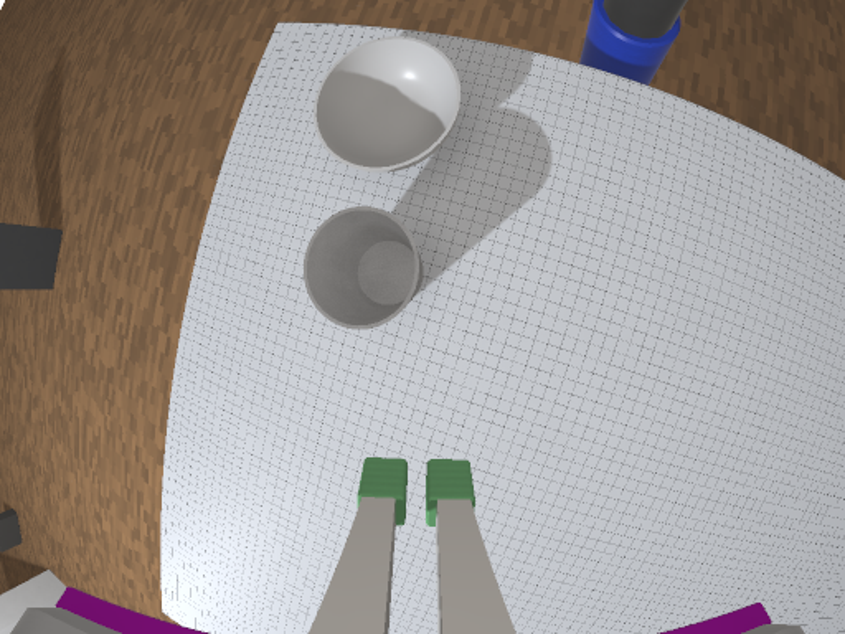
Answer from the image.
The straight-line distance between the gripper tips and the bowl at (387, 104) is 0.371 m.
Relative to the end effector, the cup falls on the left.
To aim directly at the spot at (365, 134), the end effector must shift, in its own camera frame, up.
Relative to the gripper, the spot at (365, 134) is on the left.
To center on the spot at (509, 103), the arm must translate right.
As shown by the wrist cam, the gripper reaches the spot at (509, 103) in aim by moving up.
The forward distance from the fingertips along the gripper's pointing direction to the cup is 0.302 m.
